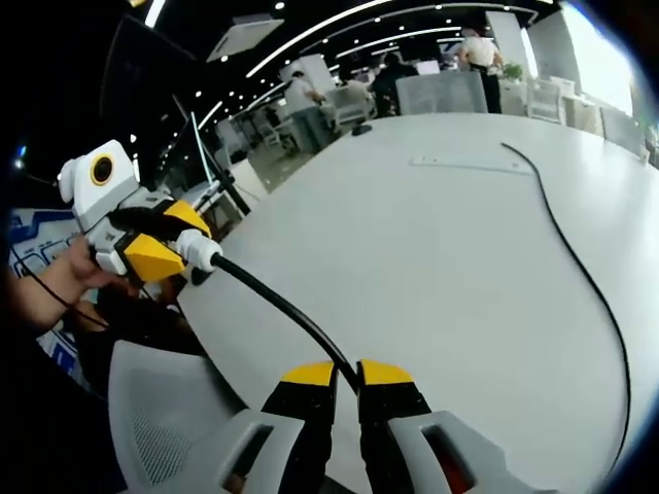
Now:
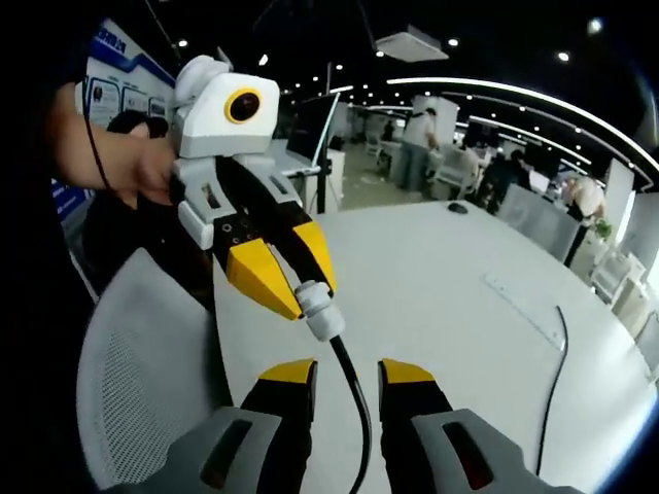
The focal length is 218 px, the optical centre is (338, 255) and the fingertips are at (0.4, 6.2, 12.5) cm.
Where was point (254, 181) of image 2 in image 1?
[135, 209]
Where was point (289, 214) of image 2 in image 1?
[161, 208]
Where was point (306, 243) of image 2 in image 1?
[174, 214]
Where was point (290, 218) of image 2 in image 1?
[162, 210]
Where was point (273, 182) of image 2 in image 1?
[147, 200]
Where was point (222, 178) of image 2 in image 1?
[114, 223]
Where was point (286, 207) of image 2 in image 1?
[158, 206]
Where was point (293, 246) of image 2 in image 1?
[168, 224]
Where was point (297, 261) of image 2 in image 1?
[172, 232]
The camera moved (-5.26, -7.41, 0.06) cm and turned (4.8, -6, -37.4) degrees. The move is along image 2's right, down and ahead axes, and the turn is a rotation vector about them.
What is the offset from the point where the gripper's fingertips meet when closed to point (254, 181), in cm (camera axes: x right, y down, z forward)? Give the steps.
Same point in image 1: (135, 209)
Lens distortion: too large to triangulate
Estimated depth ≈ 14.4 cm
Right of the camera ≈ -6.1 cm
Down from the camera ≈ -5.4 cm
From the fingertips = (right, down, depth) − fingertips = (-6.1, -5.4, 14.4) − (0.4, 6.2, 12.5) = (-6.5, -11.6, 1.9) cm
Is that point where the fingertips would close? no
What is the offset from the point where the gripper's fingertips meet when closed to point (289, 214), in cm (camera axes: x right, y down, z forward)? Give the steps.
Same point in image 1: (161, 208)
Lens distortion: too large to triangulate
Estimated depth ≈ 13.8 cm
Right of the camera = (x − centre x) × depth / focal length = (289 − 338) × 13.8 / 218 = -3.1 cm
Down from the camera = (y − centre y) × depth / focal length = (214 − 255) × 13.8 / 218 = -2.6 cm
From the fingertips = (right, down, depth) − fingertips = (-3.1, -2.6, 13.8) − (0.4, 6.2, 12.5) = (-3.5, -8.8, 1.3) cm
Is that point where the fingertips would close? no
